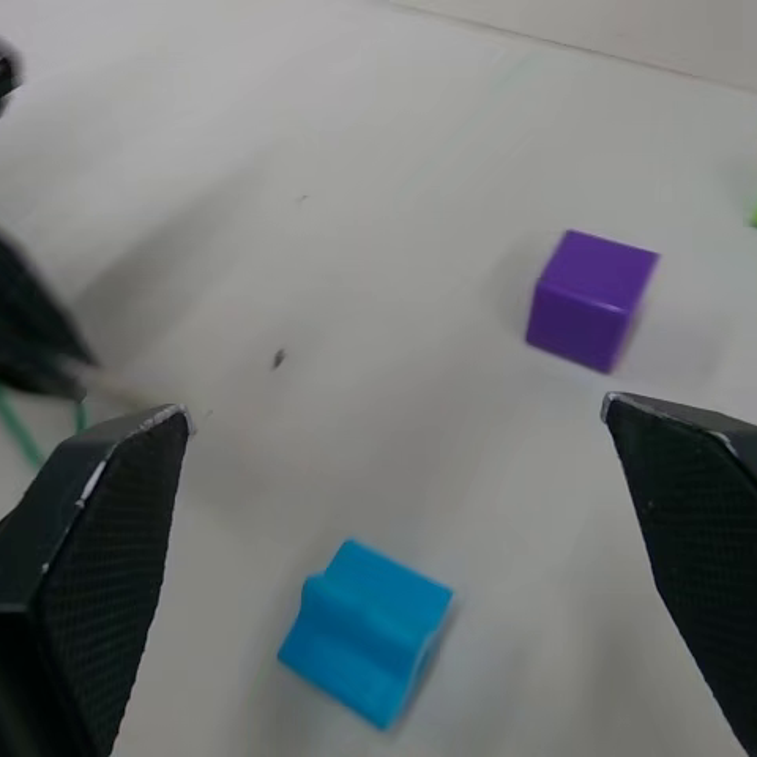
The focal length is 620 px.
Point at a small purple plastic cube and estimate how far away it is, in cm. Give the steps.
Position in the image: (589, 290)
Edges: (563, 355), (610, 240)
Span in the image = √((610 − 563)² + (355 − 240)²) = 124 px
Real span ≈ 3.8 cm
Depth = focal length × real span ÷ span in the image = 620 × 3.8 ÷ 124 = 19.0 cm
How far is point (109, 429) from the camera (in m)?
0.08
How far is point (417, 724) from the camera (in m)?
0.14
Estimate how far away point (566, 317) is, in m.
0.18
